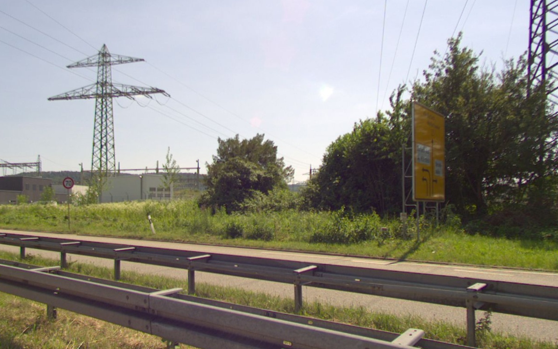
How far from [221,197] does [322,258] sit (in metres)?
16.3

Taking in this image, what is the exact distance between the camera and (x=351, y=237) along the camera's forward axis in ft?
57.9

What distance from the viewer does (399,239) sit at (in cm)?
1795

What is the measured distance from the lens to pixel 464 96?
76.1 ft

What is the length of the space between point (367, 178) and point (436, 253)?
11.6m

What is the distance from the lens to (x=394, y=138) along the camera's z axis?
25.3 meters

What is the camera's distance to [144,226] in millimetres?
25957

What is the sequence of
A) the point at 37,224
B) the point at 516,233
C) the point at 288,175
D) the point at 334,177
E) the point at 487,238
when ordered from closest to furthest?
the point at 487,238
the point at 516,233
the point at 334,177
the point at 37,224
the point at 288,175

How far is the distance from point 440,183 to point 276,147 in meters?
19.9

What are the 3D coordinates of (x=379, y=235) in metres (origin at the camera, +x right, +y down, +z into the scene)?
(3.75, 2.25, 17.96)

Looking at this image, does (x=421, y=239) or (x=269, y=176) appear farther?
(x=269, y=176)

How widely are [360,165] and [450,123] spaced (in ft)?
16.0

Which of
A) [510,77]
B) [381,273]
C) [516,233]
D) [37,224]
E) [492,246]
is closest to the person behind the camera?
[381,273]

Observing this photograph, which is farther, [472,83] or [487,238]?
[472,83]

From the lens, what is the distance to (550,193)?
21136mm

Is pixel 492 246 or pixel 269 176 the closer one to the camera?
pixel 492 246

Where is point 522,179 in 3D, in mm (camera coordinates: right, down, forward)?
(11165, 262, 22870)

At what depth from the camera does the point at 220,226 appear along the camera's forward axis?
2216 centimetres

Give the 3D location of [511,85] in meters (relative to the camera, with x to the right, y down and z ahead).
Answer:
(11.08, -4.12, 23.95)

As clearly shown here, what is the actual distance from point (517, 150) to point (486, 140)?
54.9 inches

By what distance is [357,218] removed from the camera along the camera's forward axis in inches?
815

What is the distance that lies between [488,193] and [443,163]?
676 cm

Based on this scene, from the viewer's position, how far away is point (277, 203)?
29196 millimetres
